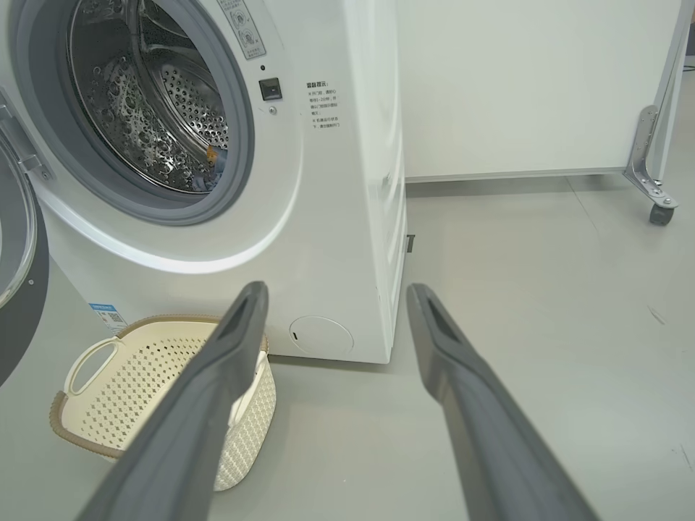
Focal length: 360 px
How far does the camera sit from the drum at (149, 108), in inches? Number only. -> 26.2
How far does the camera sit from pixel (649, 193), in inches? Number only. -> 33.3
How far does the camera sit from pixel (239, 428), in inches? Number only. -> 17.2
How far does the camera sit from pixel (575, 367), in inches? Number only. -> 22.4
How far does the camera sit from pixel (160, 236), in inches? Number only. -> 20.2
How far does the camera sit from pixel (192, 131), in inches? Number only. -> 27.8
